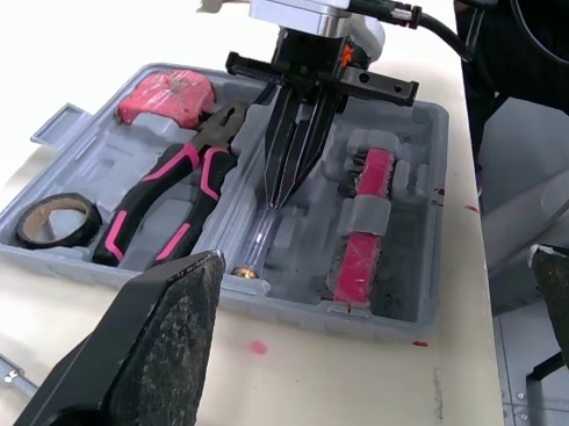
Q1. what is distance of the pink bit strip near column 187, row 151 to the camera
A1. It's about 28.2cm away.

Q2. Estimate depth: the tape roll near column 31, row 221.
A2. Estimated at 24.4cm.

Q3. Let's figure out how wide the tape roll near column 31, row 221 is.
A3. Approximately 4.4cm.

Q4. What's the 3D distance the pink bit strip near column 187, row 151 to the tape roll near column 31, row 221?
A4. I'd say 9.3cm.

